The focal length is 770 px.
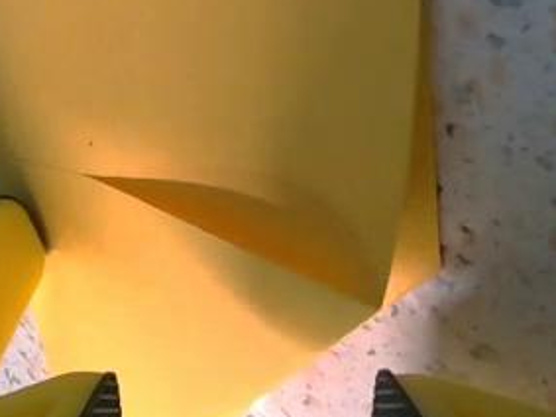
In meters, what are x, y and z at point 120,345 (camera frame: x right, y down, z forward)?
(-0.029, 0.025, 0.143)

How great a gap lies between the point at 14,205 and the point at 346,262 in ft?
0.228

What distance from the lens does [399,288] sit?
9.5 centimetres

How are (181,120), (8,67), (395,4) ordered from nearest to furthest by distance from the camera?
(395,4), (181,120), (8,67)

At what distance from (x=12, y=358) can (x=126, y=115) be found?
0.092 metres

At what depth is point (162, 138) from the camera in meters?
0.110

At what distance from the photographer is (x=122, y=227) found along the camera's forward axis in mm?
125

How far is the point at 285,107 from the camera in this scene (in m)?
0.093

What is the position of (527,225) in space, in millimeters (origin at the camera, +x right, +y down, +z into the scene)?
(26, 2, 82)

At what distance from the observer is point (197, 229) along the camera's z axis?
0.113 m

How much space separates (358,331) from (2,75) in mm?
74

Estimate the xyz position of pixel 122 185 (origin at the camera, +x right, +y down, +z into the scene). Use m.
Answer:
(-0.025, -0.004, 0.121)

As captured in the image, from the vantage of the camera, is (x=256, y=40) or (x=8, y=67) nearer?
(x=256, y=40)

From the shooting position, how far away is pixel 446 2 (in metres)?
0.076

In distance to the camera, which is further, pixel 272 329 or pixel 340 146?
pixel 272 329

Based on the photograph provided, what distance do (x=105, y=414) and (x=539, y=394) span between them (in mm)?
49

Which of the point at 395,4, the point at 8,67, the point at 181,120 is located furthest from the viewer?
the point at 8,67

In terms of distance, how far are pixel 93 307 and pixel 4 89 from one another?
0.043 meters

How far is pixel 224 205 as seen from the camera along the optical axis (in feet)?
0.353

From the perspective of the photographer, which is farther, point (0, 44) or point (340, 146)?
point (0, 44)

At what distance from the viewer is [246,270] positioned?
0.360 feet

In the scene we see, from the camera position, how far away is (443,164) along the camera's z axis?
3.34 inches

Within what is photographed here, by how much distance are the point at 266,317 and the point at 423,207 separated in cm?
3.4
